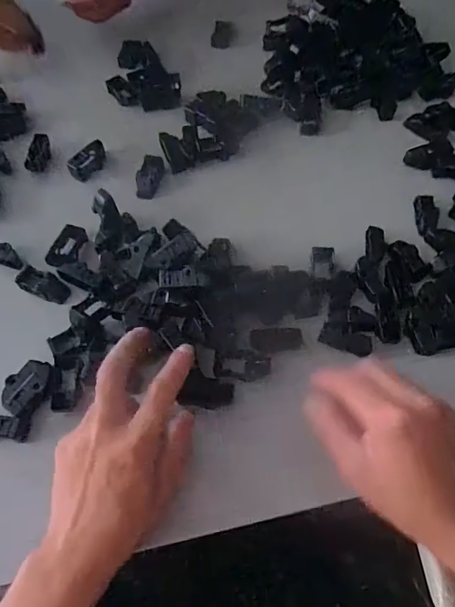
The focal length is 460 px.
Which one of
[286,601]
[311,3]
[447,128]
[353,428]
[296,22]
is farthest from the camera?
[311,3]

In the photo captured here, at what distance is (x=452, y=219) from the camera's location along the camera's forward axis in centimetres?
49.1

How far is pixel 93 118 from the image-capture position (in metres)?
0.566

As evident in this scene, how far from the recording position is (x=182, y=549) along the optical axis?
1.260ft

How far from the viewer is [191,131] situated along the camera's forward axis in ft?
1.771

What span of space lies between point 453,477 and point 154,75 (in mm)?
551

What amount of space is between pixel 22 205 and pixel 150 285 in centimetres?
19.1

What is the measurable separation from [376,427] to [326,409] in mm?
43

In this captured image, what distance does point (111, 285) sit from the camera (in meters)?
0.436

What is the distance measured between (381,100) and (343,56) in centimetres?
7.7

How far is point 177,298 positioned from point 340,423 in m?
0.179

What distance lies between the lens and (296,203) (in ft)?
1.806

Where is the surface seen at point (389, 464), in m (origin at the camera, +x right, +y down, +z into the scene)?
(0.108, 0.107, 0.308)

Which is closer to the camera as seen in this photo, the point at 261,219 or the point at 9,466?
the point at 261,219

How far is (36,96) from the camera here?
58.1cm

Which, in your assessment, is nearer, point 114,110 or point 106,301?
point 106,301

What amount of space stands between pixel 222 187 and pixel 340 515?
36.3 centimetres

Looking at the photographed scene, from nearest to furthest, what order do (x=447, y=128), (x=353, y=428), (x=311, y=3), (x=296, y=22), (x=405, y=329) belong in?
(x=353, y=428) → (x=405, y=329) → (x=447, y=128) → (x=296, y=22) → (x=311, y=3)

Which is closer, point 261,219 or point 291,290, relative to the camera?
point 291,290

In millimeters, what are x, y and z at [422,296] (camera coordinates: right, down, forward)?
(180, -6, 428)

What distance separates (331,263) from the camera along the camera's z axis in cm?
45.6

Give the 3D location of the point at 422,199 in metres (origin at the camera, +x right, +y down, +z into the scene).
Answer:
(0.209, -0.112, 0.495)

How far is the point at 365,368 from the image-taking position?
0.349m
